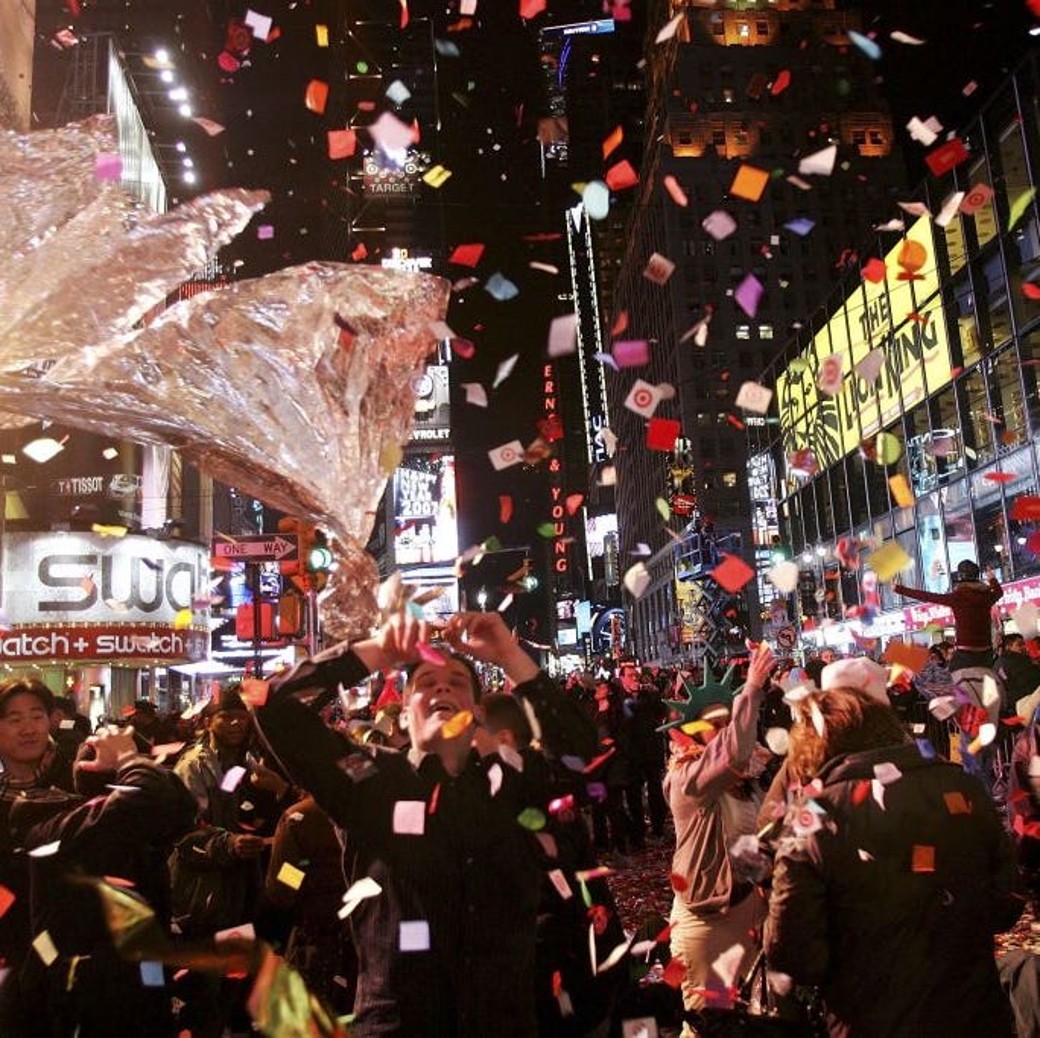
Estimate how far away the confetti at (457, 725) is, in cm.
297.9
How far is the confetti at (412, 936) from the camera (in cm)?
268.2
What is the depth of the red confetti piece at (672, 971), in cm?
465.2
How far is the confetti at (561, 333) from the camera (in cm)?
789.5
